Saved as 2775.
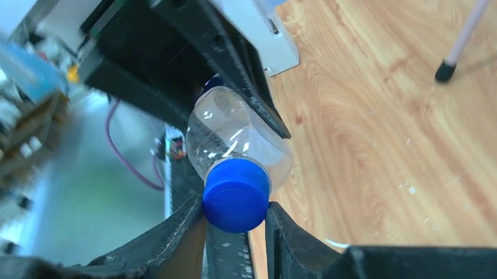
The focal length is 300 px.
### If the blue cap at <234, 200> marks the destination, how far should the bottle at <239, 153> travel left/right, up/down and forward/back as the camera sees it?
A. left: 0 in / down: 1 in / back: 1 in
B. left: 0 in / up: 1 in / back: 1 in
A

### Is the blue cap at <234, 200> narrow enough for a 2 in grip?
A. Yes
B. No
A

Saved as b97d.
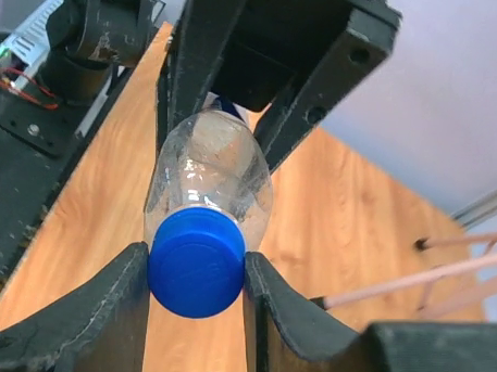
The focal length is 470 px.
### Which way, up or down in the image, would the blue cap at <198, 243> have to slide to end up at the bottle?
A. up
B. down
A

